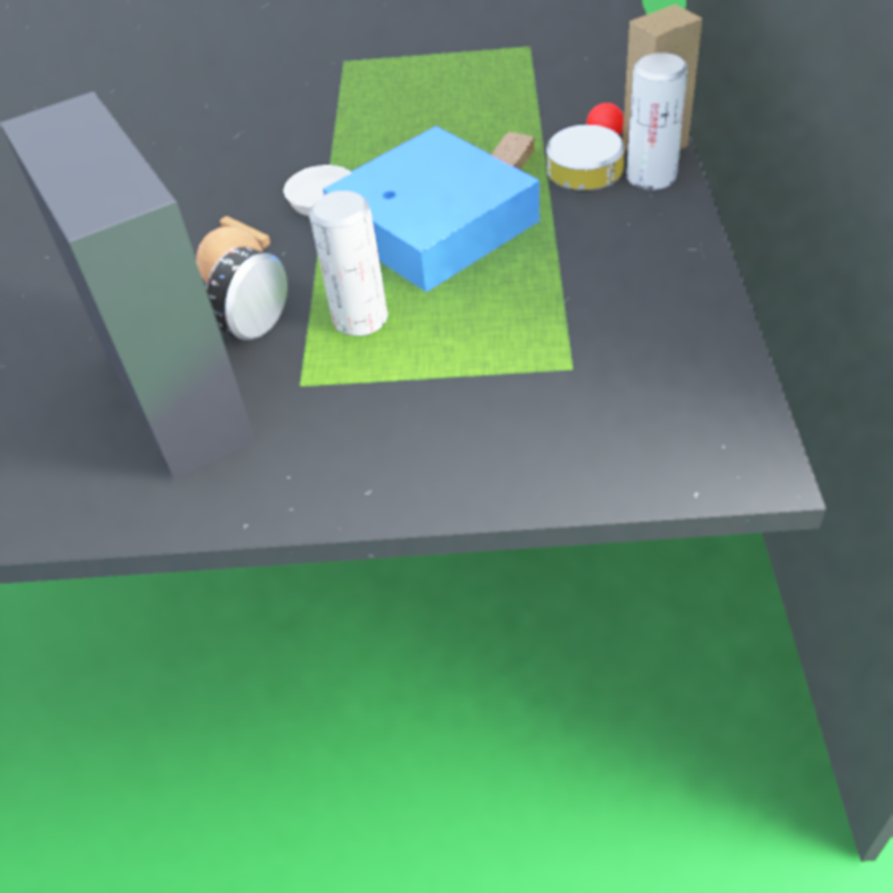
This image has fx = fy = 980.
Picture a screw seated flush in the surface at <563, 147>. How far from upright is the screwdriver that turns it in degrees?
0
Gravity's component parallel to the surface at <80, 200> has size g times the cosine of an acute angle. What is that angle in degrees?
90
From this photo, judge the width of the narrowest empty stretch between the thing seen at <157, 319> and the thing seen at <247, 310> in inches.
0.7
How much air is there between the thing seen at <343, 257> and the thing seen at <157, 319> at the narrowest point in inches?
4.9
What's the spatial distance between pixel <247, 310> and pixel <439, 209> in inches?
8.8
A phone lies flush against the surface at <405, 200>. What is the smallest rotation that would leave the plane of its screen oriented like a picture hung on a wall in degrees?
90
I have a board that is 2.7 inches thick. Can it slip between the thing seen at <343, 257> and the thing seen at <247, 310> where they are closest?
No
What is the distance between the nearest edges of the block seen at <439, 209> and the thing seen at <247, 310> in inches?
4.2
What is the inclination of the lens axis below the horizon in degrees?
48
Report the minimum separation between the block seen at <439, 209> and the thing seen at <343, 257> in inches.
1.9
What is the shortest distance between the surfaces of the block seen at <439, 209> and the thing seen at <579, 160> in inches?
2.3
